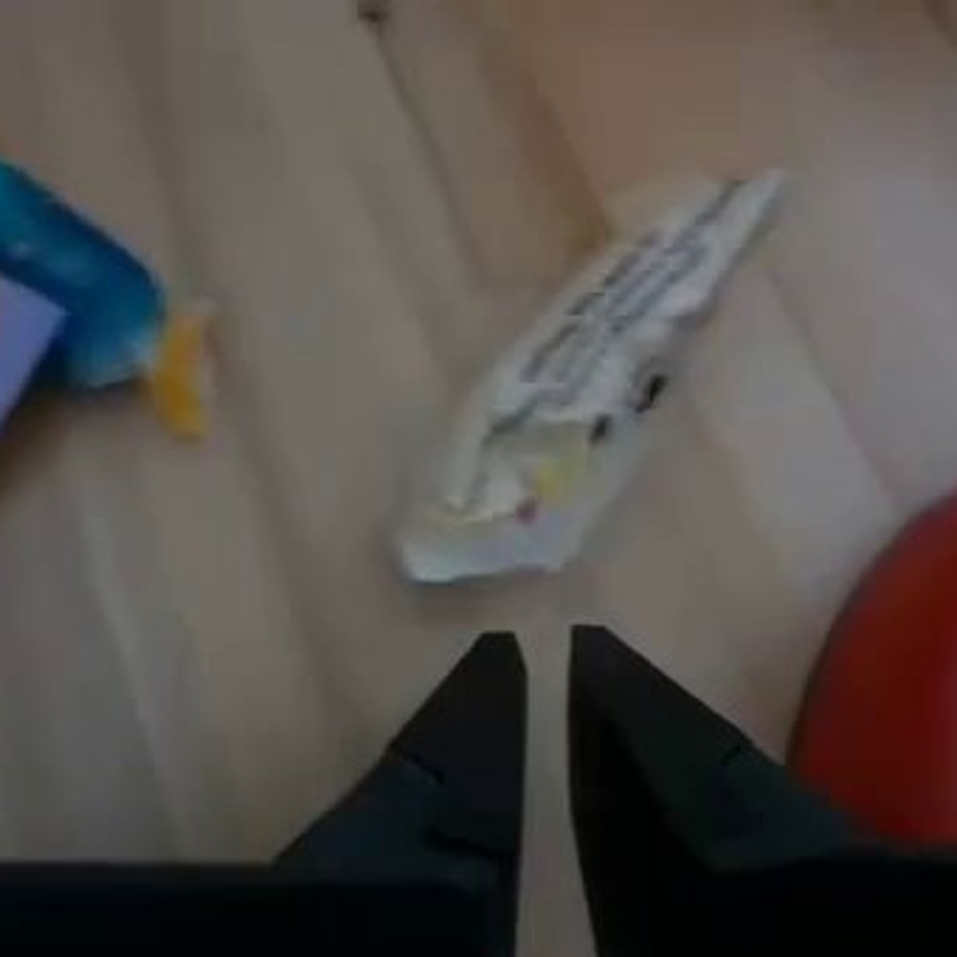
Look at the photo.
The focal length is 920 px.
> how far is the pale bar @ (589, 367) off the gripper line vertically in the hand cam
1.2 inches up.
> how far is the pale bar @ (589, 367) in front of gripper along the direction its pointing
1.3 inches.
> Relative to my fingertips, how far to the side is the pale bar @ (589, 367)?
0.5 inches to the right.
